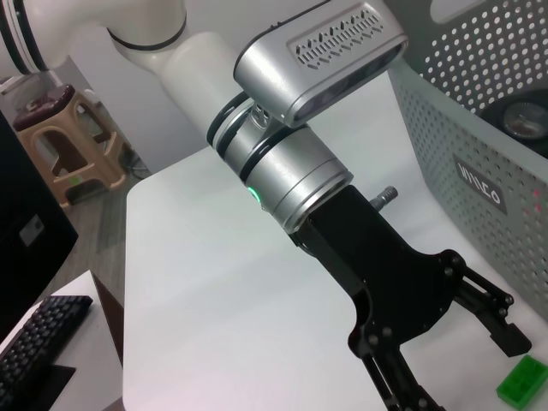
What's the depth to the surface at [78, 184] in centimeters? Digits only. 268.8
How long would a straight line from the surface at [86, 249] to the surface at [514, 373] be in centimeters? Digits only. 214.1
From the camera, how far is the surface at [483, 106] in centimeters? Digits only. 51.4
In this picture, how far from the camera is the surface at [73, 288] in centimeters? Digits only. 103.1
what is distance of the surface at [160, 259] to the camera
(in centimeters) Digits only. 60.4
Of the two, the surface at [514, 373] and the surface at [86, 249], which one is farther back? surface at [86, 249]
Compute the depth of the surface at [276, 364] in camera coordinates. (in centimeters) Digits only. 42.2
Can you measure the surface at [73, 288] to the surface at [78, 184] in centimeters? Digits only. 179.5
